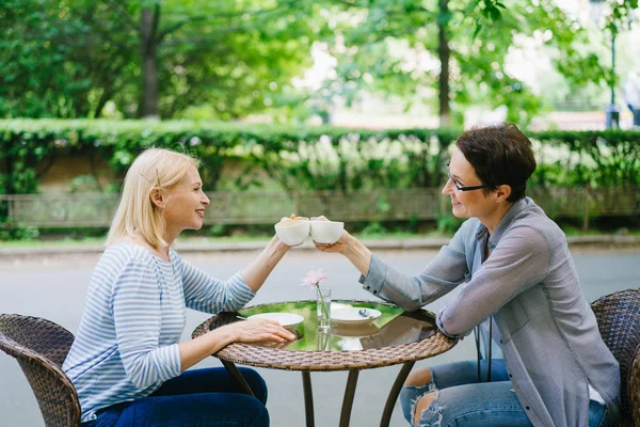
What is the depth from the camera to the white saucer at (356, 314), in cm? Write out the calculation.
Opposite edges: (330, 315), (381, 315)
Physical size parallel to the image plane ≈ 20.9 cm
Size in the image = 381 - 330 = 51 px
Focal length ≈ 690 px
Depth = focal length × physical size / size in the image = 690 × 20.9 / 51 = 282.8 cm
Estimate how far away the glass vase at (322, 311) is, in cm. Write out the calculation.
Opposite edges: (323, 287), (323, 332)
Physical size parallel to the image plane ≈ 17.7 cm
Size in the image = 332 - 287 = 45 px
Depth = focal length × physical size / size in the image = 690 × 17.7 / 45 = 271.4 cm
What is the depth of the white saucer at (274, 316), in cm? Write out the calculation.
Opposite edges: (247, 319), (303, 319)
Physical size parallel to the image plane ≈ 22.9 cm
Size in the image = 303 - 247 = 56 px
Depth = focal length × physical size / size in the image = 690 × 22.9 / 56 = 282.2 cm
